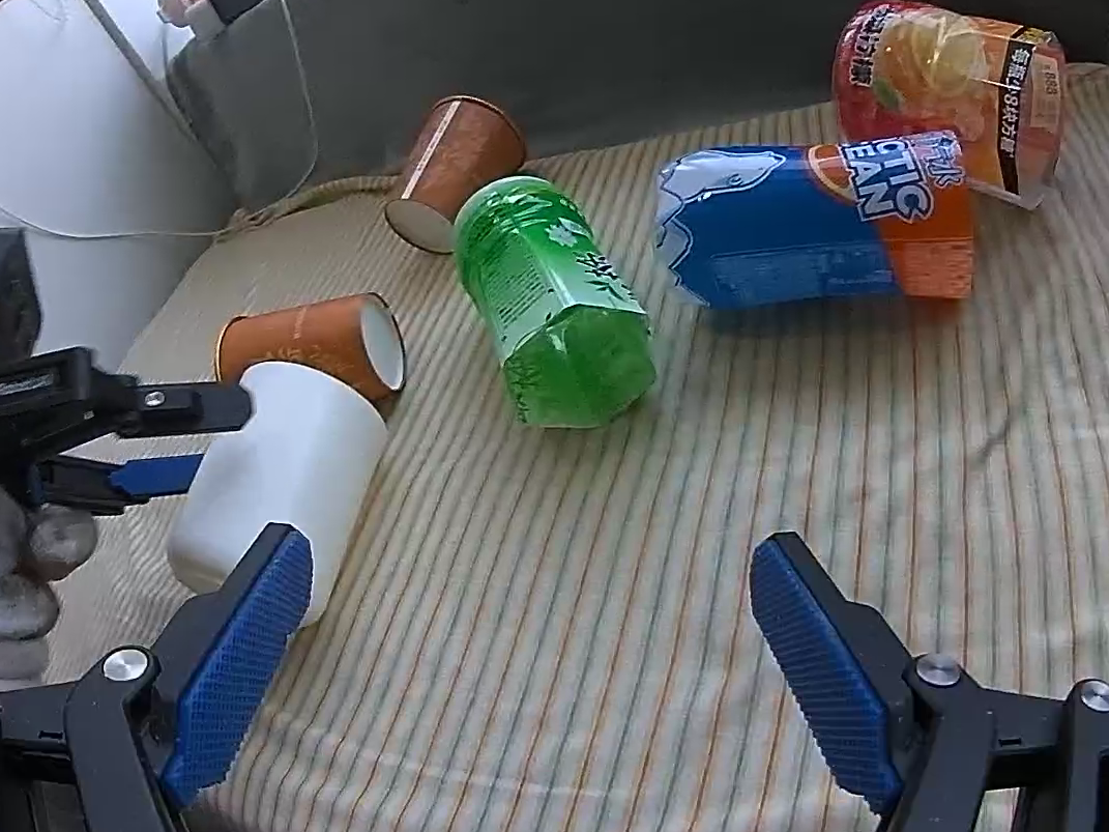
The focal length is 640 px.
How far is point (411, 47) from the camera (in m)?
0.45
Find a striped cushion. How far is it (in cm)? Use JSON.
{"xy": [535, 746], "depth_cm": 17.8}
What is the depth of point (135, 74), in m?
0.58
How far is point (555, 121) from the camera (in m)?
0.46
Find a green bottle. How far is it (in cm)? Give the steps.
Location: (571, 335)
Edges: (489, 328), (617, 273)
Span in the image = √((617 − 489)² + (328 − 273)²) = 139 px
True span ≈ 5.3 cm
Distance = focal length × true span / span in the image = 640 × 5.3 / 139 = 24.4 cm
